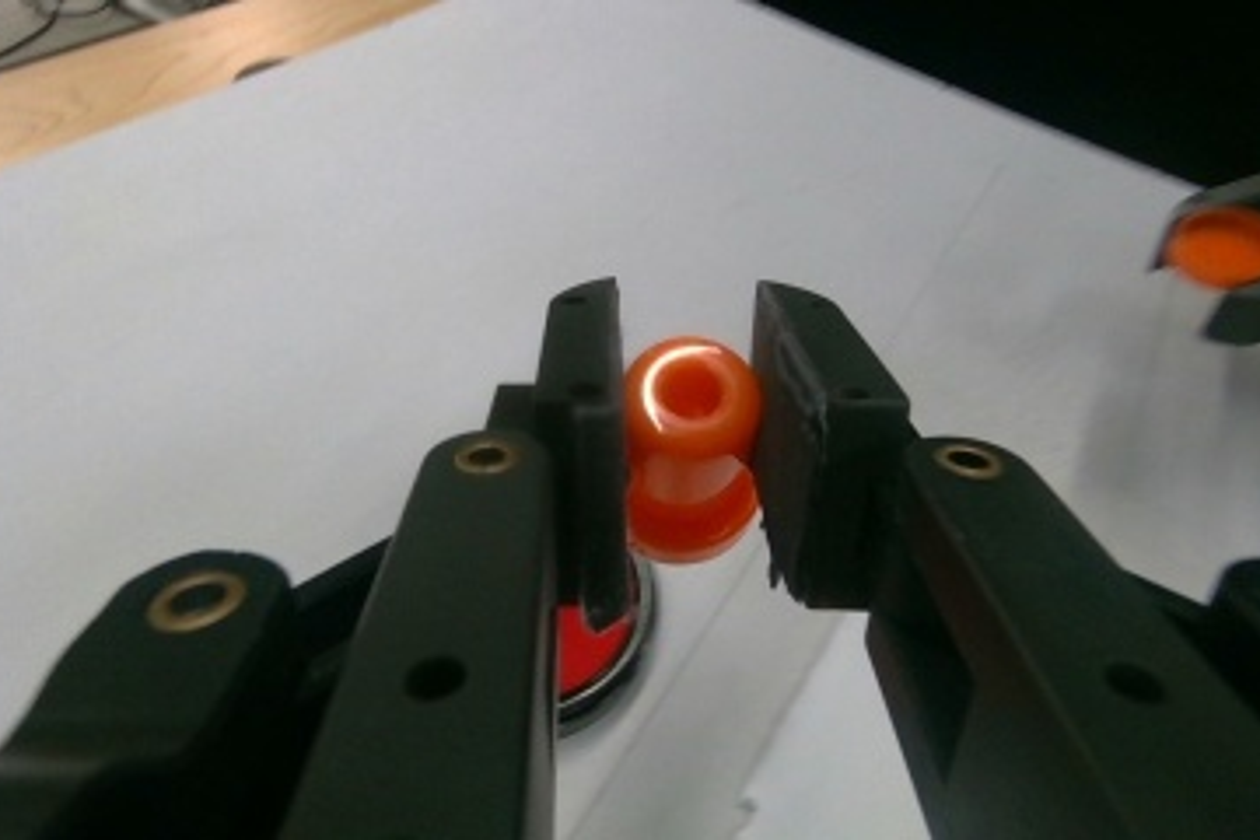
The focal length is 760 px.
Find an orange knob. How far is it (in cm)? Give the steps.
Pixel: (691, 397)
Endpoints: (693, 337), (693, 561)
Size in pixels = 561 - 337 = 224 px
Physical size ~ 3.1 cm
Distance from the camera = focal length * physical size / size in pixels = 760 * 3.1 / 224 = 10.5 cm
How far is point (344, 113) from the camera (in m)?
0.323
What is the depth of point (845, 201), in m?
0.345
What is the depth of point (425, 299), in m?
0.263
